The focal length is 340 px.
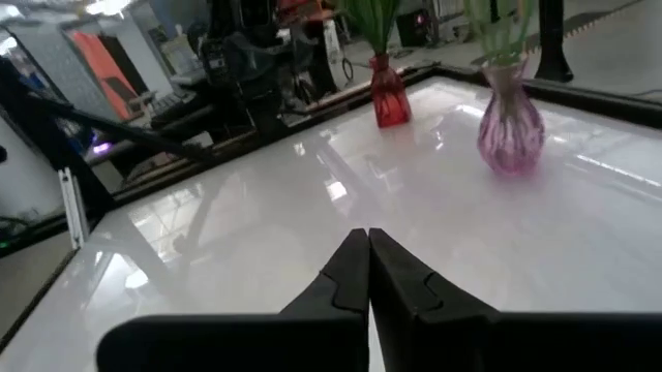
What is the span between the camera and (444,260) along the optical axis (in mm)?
275

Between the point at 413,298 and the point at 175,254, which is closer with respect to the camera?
the point at 413,298

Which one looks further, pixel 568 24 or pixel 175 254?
pixel 568 24

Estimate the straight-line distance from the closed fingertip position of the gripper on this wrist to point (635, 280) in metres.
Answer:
0.209

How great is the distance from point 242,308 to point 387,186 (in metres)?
0.209

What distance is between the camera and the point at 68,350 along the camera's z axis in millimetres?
333

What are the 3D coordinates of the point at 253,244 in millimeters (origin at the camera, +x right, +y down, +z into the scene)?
(-95, 66, 388)

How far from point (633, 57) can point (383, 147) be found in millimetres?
2888

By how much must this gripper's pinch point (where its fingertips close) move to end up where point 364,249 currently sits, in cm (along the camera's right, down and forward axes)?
(-0.3, -0.2, -2.2)

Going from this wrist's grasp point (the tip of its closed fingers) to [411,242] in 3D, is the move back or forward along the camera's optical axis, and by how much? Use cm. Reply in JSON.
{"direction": "forward", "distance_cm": 19.8}

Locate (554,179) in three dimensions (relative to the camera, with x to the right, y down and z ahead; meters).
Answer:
(0.208, -0.008, 0.313)

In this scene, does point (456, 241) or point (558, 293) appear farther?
point (456, 241)

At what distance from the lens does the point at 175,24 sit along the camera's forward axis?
3.903 feet

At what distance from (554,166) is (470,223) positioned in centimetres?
11.2

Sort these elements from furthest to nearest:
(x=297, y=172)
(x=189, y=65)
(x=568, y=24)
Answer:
(x=568, y=24)
(x=189, y=65)
(x=297, y=172)

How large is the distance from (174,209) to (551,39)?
2.757 m

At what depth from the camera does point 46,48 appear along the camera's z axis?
3.501 m

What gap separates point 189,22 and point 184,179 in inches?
29.82

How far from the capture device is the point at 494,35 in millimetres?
273

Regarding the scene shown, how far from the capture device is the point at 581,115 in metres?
0.389

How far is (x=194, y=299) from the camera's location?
337mm

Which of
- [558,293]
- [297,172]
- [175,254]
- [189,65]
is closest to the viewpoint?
[558,293]

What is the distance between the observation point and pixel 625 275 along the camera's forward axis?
0.214 m

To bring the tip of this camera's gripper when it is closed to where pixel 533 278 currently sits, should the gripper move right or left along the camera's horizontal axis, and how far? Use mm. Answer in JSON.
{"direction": "right", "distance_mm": 129}

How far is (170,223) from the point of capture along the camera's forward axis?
0.510 metres

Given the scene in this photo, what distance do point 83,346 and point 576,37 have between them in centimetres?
403.8

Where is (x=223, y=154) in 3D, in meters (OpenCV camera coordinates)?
(-0.221, -0.066, 0.661)
